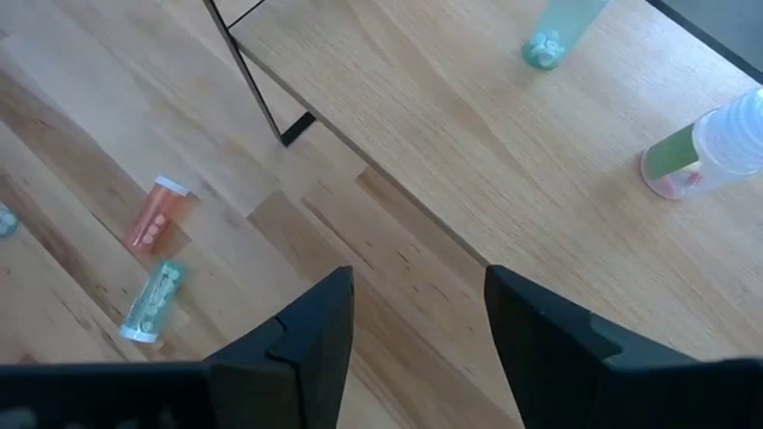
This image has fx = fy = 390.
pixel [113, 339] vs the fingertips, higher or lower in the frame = lower
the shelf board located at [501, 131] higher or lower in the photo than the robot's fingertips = higher
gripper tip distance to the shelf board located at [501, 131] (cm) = 13
